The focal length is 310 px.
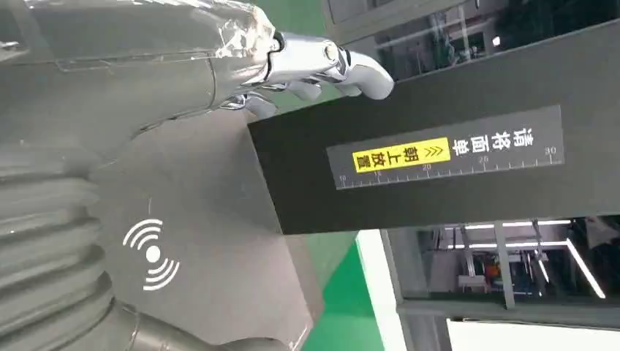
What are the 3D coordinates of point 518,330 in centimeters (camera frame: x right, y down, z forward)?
(140.5, 106.5, 214.0)

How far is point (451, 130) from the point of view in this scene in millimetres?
257

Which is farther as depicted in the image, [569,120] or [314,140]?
[314,140]

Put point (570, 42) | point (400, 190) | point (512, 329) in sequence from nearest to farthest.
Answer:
1. point (570, 42)
2. point (400, 190)
3. point (512, 329)

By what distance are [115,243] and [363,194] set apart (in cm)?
20.9

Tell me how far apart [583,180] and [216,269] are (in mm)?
302

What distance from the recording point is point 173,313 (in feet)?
0.768

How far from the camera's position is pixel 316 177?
1.069 feet

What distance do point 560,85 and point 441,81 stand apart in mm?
79

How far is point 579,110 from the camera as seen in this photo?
0.218 meters

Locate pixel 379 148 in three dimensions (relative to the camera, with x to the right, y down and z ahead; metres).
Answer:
(0.059, -0.027, 0.288)

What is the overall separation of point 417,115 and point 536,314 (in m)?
2.576

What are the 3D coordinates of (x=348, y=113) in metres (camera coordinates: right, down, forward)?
(0.031, -0.059, 0.290)

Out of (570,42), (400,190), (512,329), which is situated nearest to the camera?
(570,42)

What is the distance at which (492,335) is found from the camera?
220.8 centimetres

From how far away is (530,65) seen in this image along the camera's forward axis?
8.73 inches

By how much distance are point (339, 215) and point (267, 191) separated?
8.8 cm

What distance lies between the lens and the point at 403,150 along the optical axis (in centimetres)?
27.9

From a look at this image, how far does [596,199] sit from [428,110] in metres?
0.140

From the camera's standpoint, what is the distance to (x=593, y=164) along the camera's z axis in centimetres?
22.5

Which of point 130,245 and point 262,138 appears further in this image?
point 262,138

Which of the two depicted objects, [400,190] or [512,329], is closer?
[400,190]

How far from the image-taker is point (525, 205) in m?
0.252
